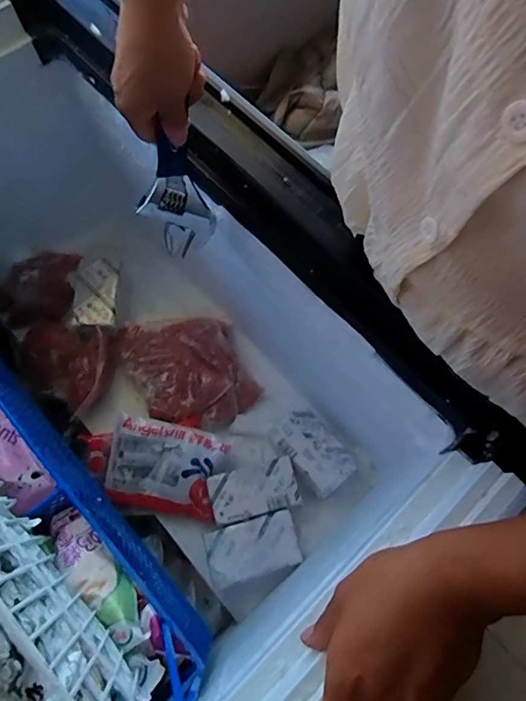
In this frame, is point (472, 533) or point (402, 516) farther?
point (402, 516)

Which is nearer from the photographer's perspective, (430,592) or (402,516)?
(430,592)

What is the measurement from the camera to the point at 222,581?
0.58m

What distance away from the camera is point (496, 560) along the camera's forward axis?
25.0 cm

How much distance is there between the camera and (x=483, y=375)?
269 millimetres

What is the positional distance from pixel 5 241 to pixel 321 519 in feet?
2.01

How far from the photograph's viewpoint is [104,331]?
29.22 inches

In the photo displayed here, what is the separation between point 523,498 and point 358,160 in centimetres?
25.4

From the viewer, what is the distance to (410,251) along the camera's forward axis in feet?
0.78

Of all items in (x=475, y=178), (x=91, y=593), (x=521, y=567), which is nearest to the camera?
(x=475, y=178)

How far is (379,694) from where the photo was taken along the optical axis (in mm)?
255

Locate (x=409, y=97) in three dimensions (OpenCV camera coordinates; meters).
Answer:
(0.058, -0.100, 0.186)

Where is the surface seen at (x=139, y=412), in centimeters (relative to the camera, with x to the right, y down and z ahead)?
(-19.7, 9.8, 74.6)

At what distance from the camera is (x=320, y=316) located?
48.1 centimetres

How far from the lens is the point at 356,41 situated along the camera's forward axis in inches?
7.85

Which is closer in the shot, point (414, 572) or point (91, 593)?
point (414, 572)

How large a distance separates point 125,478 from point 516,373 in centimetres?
55.6

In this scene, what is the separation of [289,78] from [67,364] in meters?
0.81

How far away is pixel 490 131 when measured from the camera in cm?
15.6

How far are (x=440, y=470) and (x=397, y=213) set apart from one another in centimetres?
23.6

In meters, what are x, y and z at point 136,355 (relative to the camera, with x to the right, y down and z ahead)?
(-0.194, 0.007, 0.721)

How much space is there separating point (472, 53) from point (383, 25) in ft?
0.14

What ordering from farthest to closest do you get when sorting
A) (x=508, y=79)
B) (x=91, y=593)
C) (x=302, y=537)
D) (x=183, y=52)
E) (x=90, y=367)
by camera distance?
(x=90, y=367)
(x=302, y=537)
(x=91, y=593)
(x=183, y=52)
(x=508, y=79)
